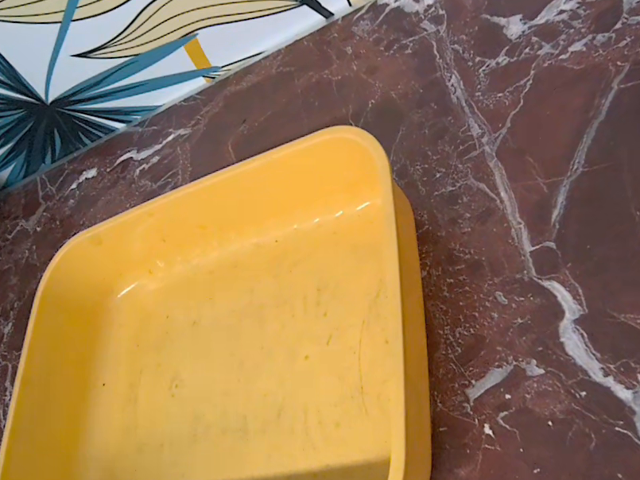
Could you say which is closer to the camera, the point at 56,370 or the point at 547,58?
the point at 547,58

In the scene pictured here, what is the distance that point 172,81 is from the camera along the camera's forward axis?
0.649 m

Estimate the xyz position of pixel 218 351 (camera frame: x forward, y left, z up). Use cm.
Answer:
(45.0, 7.9, -8.5)

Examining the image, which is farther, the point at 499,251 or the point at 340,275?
the point at 340,275

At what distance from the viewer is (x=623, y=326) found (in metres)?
0.279

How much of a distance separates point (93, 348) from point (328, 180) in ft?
0.907

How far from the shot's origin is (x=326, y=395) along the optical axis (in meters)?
0.376

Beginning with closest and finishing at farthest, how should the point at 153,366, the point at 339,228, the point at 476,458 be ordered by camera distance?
the point at 476,458
the point at 339,228
the point at 153,366

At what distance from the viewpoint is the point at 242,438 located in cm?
40.5

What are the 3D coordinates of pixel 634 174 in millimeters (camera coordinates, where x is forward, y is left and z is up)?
(304, -193, 38)

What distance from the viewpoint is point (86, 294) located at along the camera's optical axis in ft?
1.734

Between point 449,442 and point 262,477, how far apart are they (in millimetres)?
142

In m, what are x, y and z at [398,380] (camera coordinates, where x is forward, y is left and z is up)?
(0.272, -0.042, -0.068)

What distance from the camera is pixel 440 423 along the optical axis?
324 millimetres

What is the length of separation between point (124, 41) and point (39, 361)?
315 mm

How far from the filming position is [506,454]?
0.962ft

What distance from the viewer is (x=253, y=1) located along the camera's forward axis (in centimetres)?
55.7

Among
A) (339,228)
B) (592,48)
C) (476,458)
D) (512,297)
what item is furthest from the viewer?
(339,228)

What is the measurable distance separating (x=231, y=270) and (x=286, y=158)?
0.128 meters

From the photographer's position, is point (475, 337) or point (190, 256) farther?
point (190, 256)

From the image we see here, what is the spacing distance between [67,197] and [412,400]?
55.5cm

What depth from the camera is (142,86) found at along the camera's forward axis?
0.660 meters

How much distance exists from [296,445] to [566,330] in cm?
19.8
